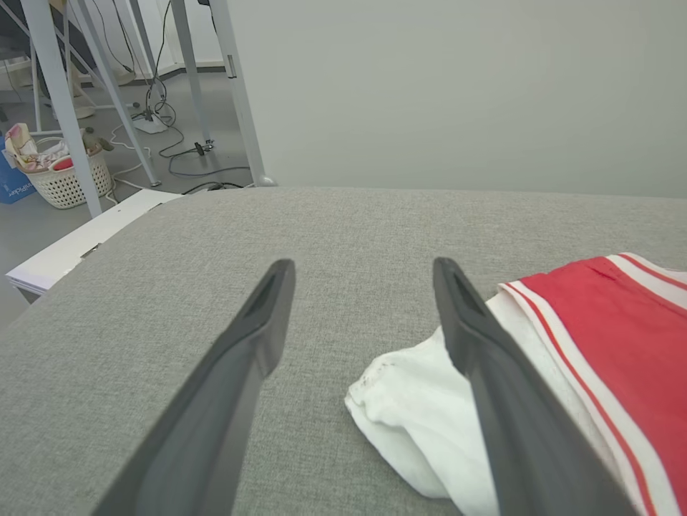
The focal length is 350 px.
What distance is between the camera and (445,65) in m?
0.478

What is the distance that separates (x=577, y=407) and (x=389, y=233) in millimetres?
174

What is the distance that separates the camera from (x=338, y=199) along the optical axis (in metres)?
0.358

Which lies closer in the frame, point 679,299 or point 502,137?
point 679,299

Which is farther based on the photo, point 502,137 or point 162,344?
point 502,137

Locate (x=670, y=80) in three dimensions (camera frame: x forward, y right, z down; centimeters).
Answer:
(42.3, 42.6, -23.1)

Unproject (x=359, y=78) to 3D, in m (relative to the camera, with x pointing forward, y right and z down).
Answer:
(0.517, 0.024, -0.271)

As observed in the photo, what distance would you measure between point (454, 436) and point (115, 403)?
180 mm

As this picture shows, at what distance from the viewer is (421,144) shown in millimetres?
560

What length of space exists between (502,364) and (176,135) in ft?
6.224

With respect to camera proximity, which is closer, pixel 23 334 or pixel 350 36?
pixel 23 334

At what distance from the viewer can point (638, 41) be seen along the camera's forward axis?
40.6cm

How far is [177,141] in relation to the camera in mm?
1599

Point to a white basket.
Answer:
[68, 178]

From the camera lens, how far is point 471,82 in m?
0.483

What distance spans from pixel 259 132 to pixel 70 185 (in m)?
0.876

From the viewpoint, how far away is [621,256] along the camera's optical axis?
0.223 meters

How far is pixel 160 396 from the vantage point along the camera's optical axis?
0.640 feet
